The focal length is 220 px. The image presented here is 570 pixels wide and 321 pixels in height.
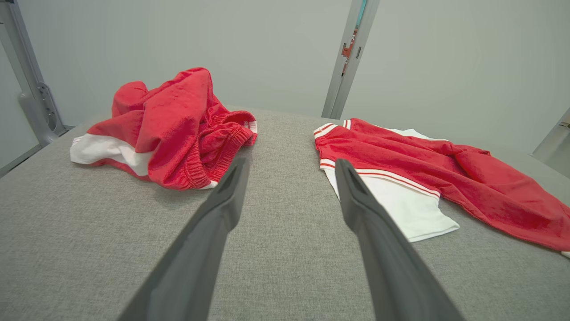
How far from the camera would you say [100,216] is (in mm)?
200

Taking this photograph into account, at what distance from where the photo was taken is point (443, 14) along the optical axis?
63.9 centimetres

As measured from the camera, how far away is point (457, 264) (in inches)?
8.70

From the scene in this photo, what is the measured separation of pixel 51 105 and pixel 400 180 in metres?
1.07

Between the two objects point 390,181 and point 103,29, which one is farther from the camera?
point 103,29

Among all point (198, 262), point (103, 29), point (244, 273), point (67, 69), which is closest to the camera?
point (198, 262)

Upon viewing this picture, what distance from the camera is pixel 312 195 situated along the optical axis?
263mm

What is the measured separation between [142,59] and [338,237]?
77.4 cm

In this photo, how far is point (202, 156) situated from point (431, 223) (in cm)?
28.1

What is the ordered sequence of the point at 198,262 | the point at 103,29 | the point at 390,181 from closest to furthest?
the point at 198,262, the point at 390,181, the point at 103,29

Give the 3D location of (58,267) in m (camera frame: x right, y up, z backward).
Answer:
(-0.178, -0.090, -0.161)

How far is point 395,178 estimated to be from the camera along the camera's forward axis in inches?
11.67

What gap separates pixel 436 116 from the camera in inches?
32.53

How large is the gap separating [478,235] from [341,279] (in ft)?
0.64

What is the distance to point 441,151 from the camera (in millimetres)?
376

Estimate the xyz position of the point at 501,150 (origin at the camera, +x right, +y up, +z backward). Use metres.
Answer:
(0.540, 0.008, -0.524)

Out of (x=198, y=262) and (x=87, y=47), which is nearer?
(x=198, y=262)

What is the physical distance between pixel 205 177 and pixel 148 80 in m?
0.66

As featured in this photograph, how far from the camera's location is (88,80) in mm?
694

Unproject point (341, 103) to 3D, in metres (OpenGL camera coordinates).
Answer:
(0.205, 0.182, -0.786)

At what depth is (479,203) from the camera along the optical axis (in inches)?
10.93

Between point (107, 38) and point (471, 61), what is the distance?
1.17 metres

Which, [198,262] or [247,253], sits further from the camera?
[247,253]
